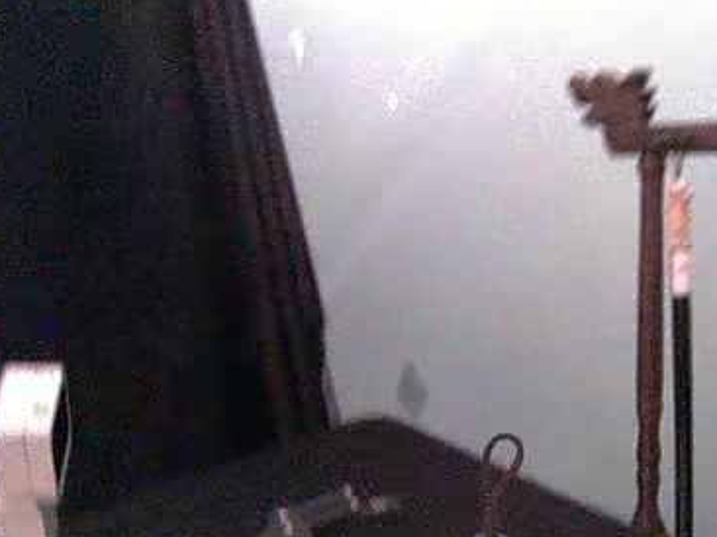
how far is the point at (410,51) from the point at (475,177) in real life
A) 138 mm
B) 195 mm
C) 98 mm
A) 138 mm
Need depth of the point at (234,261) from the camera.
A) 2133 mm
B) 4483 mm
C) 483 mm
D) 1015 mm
D) 1015 mm
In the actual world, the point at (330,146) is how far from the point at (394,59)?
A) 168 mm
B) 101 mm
A) 168 mm
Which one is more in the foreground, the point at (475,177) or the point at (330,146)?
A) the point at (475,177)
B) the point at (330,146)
A) the point at (475,177)
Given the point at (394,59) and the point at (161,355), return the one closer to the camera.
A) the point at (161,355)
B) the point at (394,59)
B) the point at (394,59)
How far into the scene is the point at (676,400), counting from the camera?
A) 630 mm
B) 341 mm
B) 341 mm
